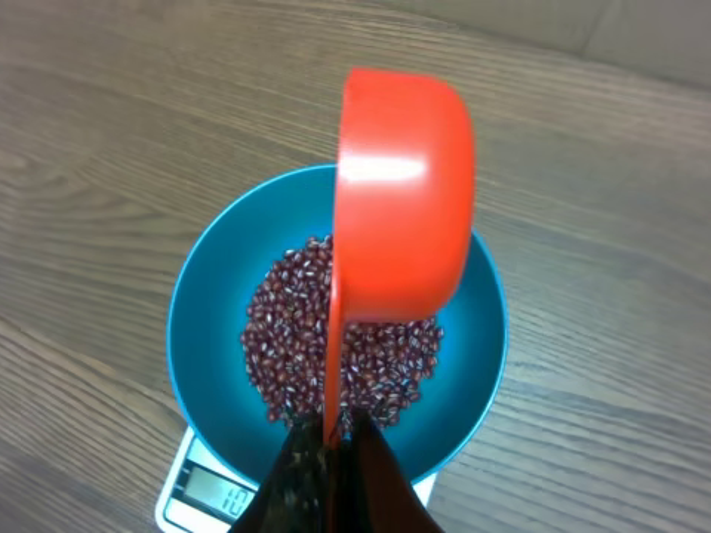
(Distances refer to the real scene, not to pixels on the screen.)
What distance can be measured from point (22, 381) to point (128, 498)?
0.118 metres

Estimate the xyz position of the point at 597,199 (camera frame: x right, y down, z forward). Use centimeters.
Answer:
(17.7, -4.9, 35.2)

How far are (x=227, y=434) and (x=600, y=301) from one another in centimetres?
25.4

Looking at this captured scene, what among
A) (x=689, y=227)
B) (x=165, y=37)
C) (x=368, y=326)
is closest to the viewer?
(x=368, y=326)

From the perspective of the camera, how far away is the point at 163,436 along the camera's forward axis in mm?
321

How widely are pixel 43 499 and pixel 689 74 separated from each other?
1.824 ft

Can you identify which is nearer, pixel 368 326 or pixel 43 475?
pixel 368 326

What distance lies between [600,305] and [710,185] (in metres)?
0.126

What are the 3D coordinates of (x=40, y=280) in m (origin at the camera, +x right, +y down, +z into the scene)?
(-0.243, 0.011, 0.365)

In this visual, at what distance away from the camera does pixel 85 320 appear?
352 millimetres

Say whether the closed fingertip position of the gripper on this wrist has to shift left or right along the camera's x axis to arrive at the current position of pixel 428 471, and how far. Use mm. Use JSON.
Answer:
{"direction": "right", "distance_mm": 33}

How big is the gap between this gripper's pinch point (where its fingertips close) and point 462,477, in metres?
0.237

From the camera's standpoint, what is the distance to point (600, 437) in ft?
0.988

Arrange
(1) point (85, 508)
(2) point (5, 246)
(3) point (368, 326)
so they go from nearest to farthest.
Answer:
(3) point (368, 326) → (1) point (85, 508) → (2) point (5, 246)

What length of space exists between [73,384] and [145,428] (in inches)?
2.57

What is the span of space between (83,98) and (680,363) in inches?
20.11

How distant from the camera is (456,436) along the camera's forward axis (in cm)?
21.7

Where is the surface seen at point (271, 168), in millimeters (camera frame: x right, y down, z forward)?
(-67, -79, 382)

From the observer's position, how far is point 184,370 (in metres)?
0.238

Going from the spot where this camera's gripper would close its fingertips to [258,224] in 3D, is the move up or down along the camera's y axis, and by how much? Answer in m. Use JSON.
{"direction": "up", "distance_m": 0.059}

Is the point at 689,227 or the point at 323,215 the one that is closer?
the point at 323,215

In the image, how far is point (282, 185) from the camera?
0.263 meters

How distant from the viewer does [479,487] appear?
0.297 m

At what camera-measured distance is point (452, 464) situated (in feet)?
0.993

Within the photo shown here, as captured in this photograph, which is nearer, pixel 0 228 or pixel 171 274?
pixel 171 274

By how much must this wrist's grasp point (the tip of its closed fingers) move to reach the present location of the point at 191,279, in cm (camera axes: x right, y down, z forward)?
(-8.5, -2.8, 15.7)

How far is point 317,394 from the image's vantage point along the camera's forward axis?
27.5 centimetres
